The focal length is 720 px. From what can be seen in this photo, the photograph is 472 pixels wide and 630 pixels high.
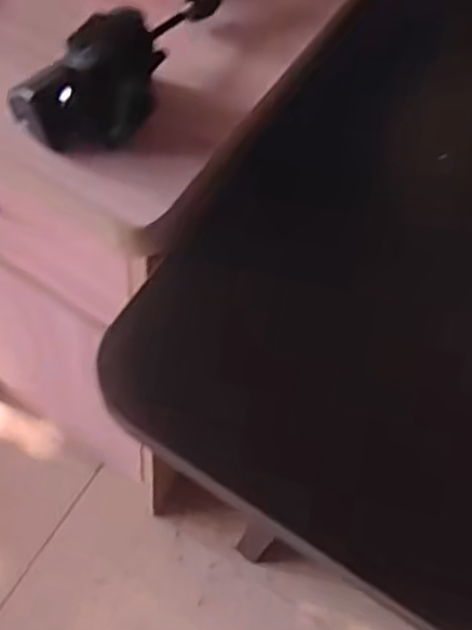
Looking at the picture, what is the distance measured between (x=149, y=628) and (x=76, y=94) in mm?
810

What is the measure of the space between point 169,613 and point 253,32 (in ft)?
2.599

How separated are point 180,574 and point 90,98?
805 millimetres

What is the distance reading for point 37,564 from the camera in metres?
0.960

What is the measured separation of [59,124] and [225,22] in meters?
0.126

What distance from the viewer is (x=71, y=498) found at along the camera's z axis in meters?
0.996

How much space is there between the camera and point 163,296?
333 millimetres

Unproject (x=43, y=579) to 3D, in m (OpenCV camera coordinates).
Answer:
(-0.250, 0.338, 0.954)

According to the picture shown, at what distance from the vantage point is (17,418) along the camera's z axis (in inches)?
40.38

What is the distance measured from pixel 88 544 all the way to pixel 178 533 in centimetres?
12.1

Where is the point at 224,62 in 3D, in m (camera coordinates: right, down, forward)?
(-0.006, -0.135, 0.371)

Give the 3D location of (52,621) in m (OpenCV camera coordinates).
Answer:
(-0.233, 0.381, 0.934)

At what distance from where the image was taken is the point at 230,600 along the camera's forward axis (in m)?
0.992

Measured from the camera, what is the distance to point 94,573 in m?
0.964

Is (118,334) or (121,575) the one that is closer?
(118,334)

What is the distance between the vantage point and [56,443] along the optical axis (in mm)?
1020

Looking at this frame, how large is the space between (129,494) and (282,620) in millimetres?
257

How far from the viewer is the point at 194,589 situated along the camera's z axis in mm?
982

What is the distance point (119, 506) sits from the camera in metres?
0.995
